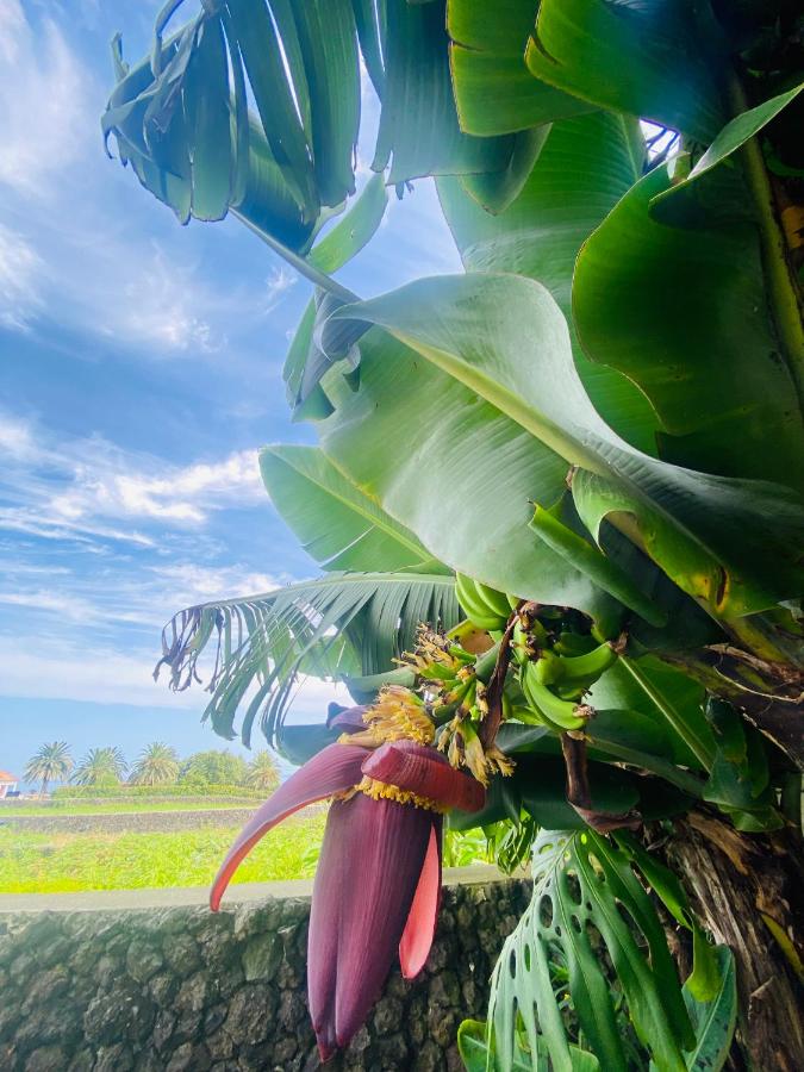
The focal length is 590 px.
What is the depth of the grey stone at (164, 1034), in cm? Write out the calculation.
Edges: (169, 1011), (160, 1052)
Physical size ≈ 8.8 cm
Size in pixels = √((169 - 160)² + (1052 - 1011)²) = 42 px
Depth = focal length · physical size / size in pixels = 590 · 8.8 / 42 = 123.6 cm
